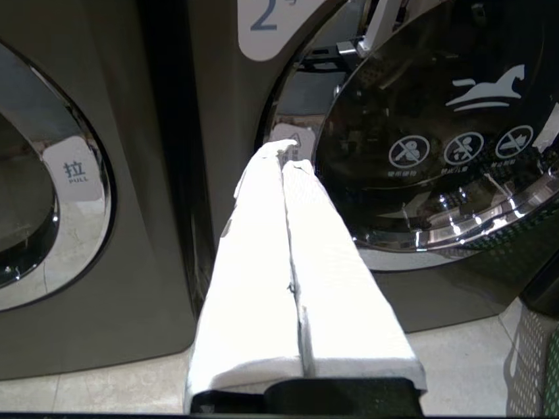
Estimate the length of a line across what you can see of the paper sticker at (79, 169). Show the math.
Actual span ≈ 6.1 cm
Opposite edges: (54, 180), (97, 162)
Span in pixels = sqrt((97 - 54)^2 + (180 - 162)^2) = 47 px
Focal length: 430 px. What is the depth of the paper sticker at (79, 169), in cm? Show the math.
Depth = focal length * actual span / span in pixels = 430 * 6.1 / 47 = 55.8 cm
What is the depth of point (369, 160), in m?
0.580
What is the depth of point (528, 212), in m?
0.675
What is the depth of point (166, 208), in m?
0.631
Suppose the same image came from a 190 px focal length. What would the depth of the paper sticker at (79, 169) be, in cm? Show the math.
Depth = focal length * actual span / span in pixels = 190 * 6.1 / 47 = 24.7 cm
